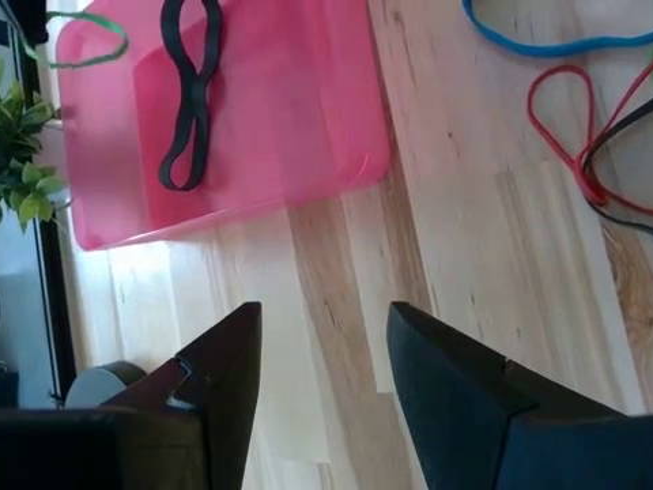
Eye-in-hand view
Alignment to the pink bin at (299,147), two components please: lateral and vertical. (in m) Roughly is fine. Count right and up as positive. (-0.01, 0.02)
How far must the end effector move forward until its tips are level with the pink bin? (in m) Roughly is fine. 0.21
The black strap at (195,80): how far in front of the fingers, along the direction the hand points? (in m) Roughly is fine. 0.28
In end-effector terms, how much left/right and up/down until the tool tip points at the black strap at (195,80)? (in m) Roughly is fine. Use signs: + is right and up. (-0.09, 0.06)
